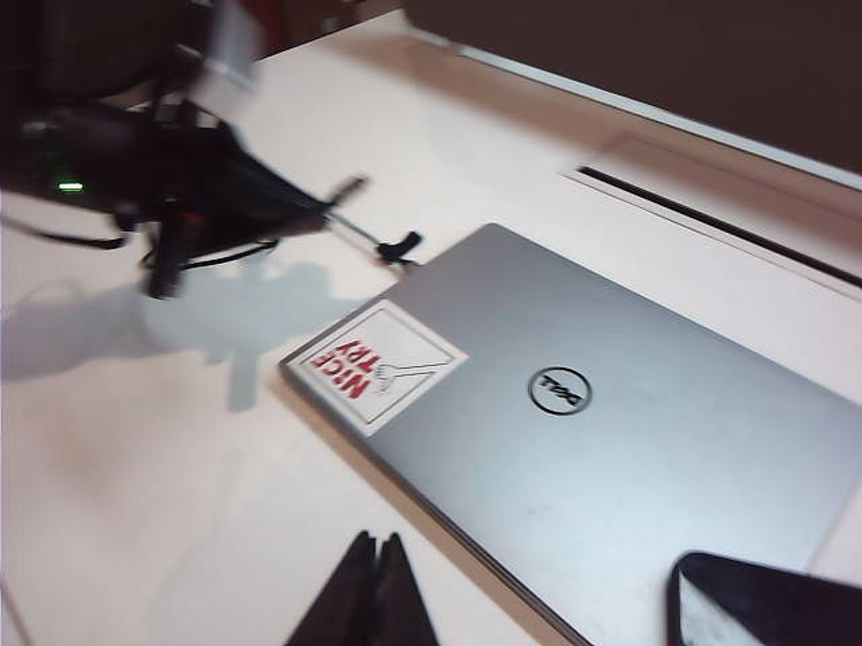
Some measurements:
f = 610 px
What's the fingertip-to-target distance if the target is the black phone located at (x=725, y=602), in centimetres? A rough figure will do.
The black phone located at (x=725, y=602) is 26 centimetres away.
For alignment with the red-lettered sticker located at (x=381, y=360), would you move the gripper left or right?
Left, judging by the image.
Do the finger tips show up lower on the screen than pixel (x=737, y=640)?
No.
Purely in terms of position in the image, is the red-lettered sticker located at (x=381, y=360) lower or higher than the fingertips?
In the image, the red-lettered sticker located at (x=381, y=360) appears higher than the fingertips.
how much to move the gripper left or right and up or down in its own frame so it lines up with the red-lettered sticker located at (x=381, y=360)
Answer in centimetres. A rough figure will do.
To line the gripper up with the red-lettered sticker located at (x=381, y=360) in its own frame, it should move 4 centimetres left and 16 centimetres down.
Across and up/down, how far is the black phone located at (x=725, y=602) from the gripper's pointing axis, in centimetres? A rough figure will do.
Aligning the claw with the black phone located at (x=725, y=602) in the end effector's frame takes 14 centimetres right and 18 centimetres down.
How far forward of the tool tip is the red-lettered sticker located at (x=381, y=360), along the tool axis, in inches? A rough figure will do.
11 inches ahead.
